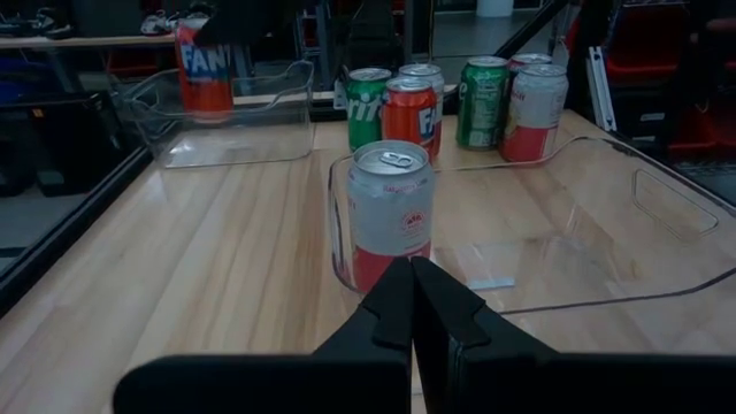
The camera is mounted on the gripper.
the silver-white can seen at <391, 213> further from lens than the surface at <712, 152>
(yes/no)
No
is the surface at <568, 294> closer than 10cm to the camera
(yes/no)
No
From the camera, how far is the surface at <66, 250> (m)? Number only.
0.392
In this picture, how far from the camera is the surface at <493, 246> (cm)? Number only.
37.7
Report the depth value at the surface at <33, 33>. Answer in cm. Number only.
247.7
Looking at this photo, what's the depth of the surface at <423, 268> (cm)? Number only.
9.4
